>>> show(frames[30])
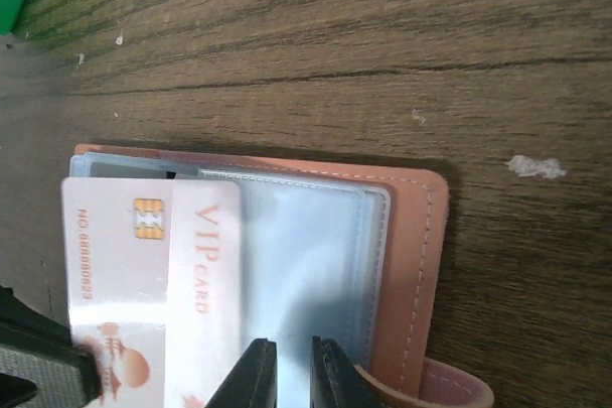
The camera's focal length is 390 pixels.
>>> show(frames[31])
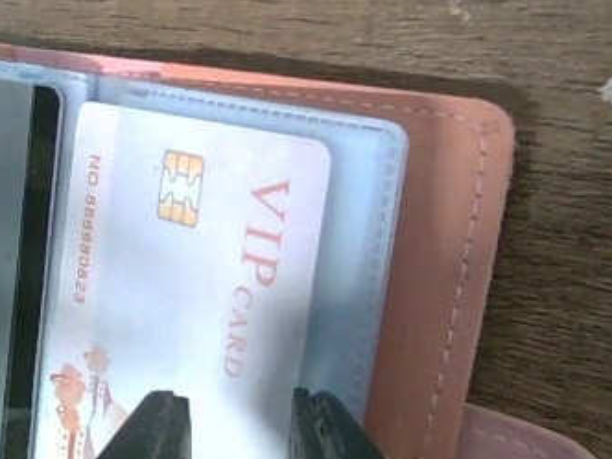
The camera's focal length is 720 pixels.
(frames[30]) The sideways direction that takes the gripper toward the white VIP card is left.
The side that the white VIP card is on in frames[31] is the left.
